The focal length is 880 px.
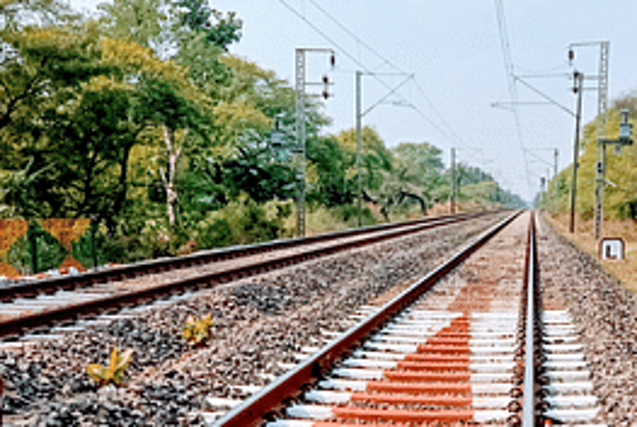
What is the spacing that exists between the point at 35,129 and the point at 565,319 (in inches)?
740

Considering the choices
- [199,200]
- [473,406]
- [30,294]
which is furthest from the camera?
[199,200]

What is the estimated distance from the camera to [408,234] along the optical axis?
37.9 meters

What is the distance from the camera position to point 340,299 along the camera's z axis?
42.7 feet

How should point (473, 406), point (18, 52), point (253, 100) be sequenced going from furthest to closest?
point (253, 100) > point (18, 52) > point (473, 406)

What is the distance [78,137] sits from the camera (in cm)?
2614

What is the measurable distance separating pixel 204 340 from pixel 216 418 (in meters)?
3.76

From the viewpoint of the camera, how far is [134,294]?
39.3 ft

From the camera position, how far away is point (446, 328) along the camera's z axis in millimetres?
10166

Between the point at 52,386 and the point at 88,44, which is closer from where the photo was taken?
the point at 52,386

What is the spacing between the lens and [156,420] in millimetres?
6009

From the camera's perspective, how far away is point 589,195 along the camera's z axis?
61765mm

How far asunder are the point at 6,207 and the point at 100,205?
138 inches

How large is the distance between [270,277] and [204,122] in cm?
1380

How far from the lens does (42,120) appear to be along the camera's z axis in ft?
84.8

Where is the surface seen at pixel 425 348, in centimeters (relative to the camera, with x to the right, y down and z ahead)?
(108, 135, 872)

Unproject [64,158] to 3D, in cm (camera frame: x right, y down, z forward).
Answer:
(-715, -153, 2606)

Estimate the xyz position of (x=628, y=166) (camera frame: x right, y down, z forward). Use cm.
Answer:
(1382, -210, 3805)

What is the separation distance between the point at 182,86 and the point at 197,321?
778 inches

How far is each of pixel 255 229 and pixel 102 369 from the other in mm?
26578

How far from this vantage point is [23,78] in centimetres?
2540

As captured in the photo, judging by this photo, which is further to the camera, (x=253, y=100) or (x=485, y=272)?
(x=253, y=100)

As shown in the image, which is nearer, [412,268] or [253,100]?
[412,268]
